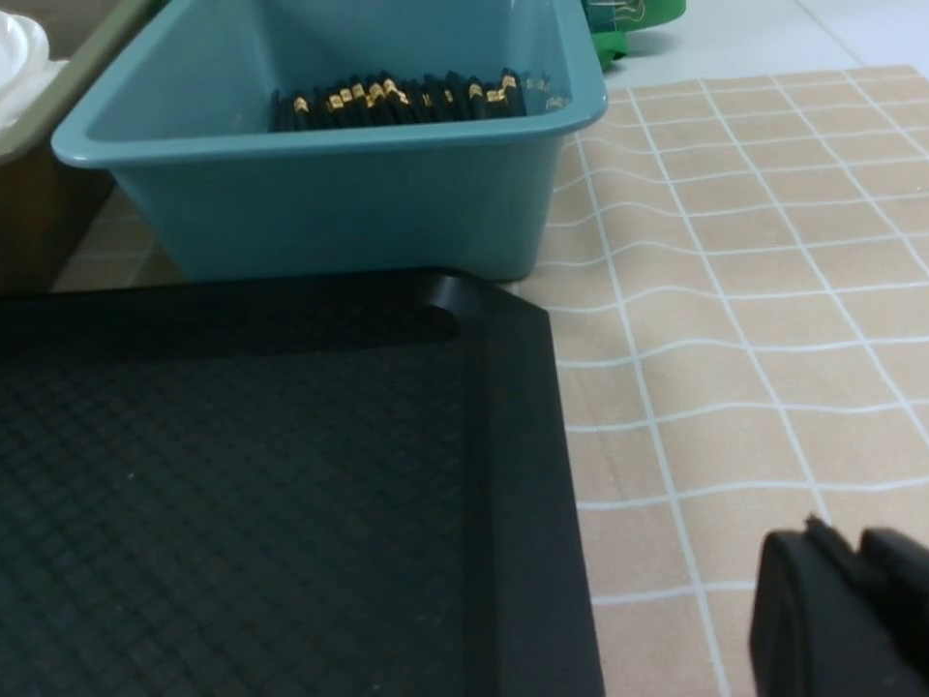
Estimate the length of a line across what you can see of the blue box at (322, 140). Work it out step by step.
True size ≈ 20.6 cm
Edge pixels: (52, 140), (562, 140)
Size in the image = 562 − 52 = 510 px
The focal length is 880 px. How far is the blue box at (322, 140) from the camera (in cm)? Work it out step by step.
Depth = focal length × true size ÷ size in the image = 880 × 20.6 ÷ 510 = 35.5 cm
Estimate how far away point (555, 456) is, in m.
0.283
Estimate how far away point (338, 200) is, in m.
0.369
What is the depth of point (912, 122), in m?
0.540
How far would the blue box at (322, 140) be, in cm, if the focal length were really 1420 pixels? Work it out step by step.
Depth = focal length × true size ÷ size in the image = 1420 × 20.6 ÷ 510 = 57.4 cm
